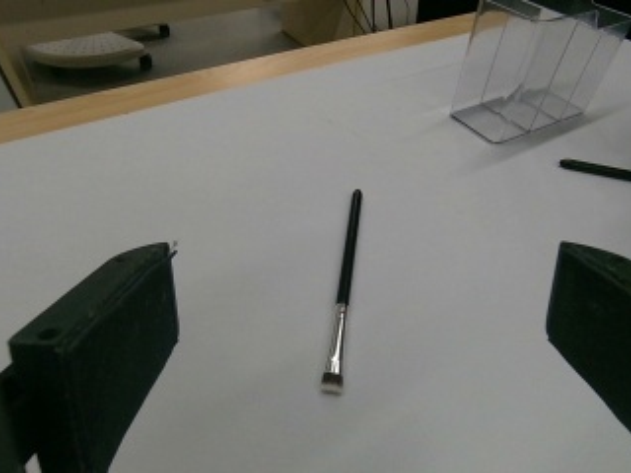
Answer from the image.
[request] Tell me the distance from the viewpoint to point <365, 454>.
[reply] Its depth is about 18.5 cm.
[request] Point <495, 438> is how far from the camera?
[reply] Roughly 19.1 cm from the viewpoint.
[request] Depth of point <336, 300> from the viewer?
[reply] It's roughly 23.9 cm from the lens.
